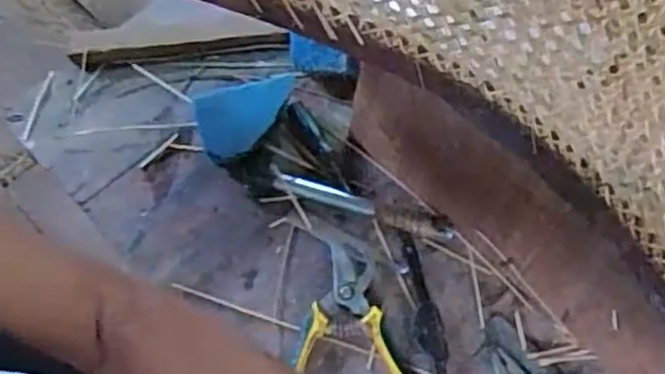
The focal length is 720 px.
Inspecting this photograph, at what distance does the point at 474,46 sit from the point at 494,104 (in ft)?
0.196

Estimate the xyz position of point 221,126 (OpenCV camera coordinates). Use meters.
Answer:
(-0.121, -0.066, 0.796)

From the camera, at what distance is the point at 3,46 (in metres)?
1.886

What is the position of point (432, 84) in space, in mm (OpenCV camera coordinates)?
(94, -96, 673)

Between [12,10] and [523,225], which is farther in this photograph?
[12,10]

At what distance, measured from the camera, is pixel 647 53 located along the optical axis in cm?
49.6

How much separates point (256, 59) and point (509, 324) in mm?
433

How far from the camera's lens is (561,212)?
64.2 cm

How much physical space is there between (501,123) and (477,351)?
233 millimetres

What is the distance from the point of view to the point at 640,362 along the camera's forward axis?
2.157 feet

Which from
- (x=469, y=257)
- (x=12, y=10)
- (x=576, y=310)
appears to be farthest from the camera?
(x=12, y=10)

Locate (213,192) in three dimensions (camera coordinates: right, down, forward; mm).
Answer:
(-134, 6, 818)

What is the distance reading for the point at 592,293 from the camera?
0.659 metres

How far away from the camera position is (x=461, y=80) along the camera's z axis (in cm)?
64.5

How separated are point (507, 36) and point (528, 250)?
0.225m

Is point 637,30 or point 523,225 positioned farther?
point 523,225

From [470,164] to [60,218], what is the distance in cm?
45.7

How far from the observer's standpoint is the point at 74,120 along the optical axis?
865 millimetres

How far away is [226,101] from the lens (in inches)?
31.52

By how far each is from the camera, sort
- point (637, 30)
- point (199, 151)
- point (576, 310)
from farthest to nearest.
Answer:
point (199, 151) > point (576, 310) > point (637, 30)

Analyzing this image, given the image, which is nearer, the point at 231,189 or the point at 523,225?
the point at 523,225

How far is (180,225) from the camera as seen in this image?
80.5cm

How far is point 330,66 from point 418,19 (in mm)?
216
